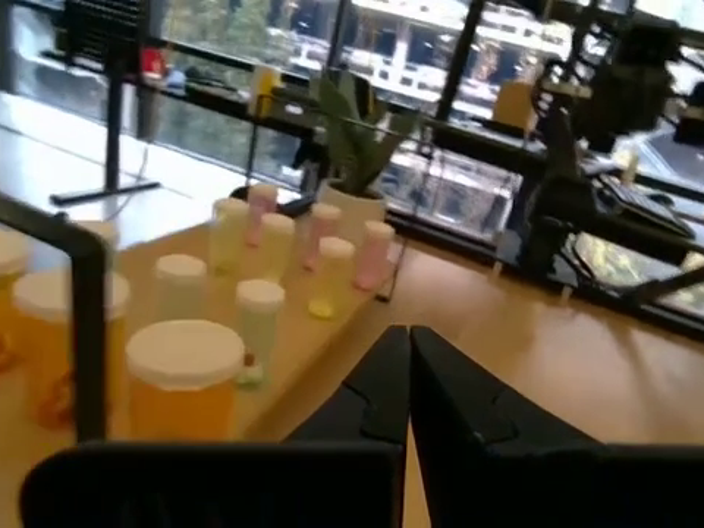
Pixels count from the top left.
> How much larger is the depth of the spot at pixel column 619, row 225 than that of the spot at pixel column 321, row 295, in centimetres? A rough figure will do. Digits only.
62
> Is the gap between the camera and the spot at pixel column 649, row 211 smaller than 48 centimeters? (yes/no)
no
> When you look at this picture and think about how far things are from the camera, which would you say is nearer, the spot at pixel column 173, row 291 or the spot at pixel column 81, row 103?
spot at pixel column 173, row 291
